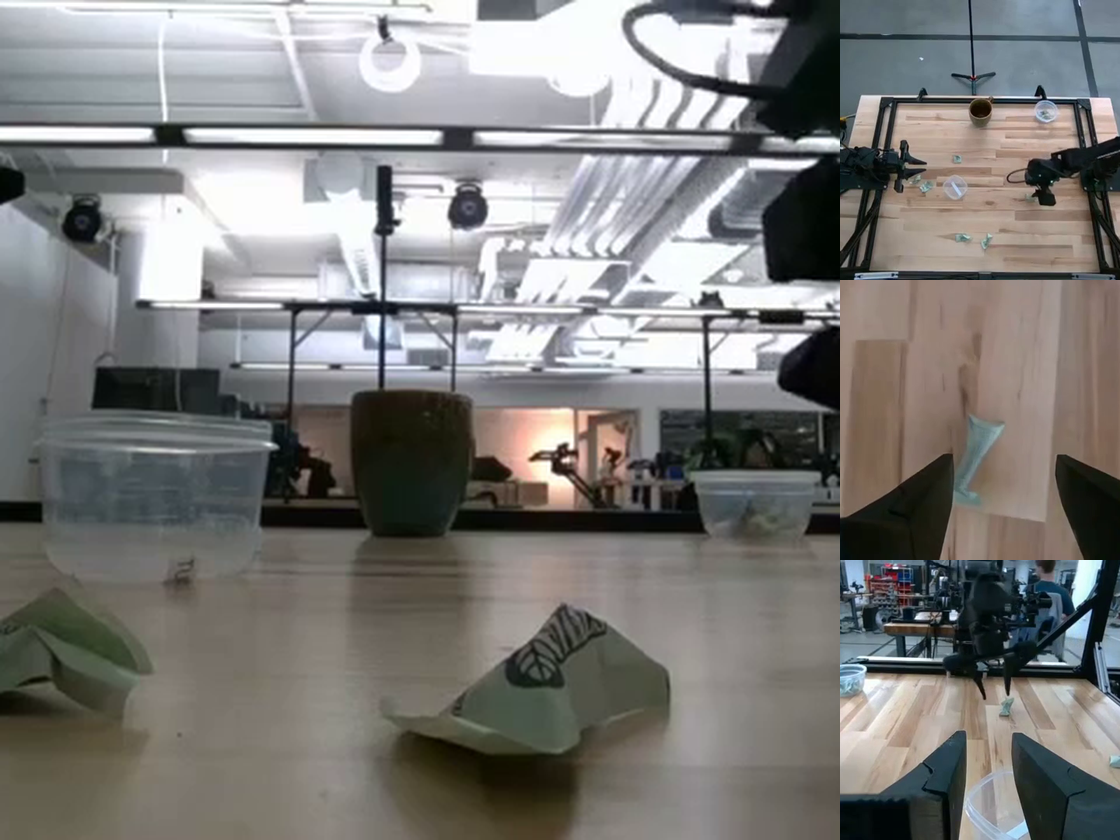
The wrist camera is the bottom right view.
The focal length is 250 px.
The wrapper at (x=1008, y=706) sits 44.8 cm from the gripper's fingertips.
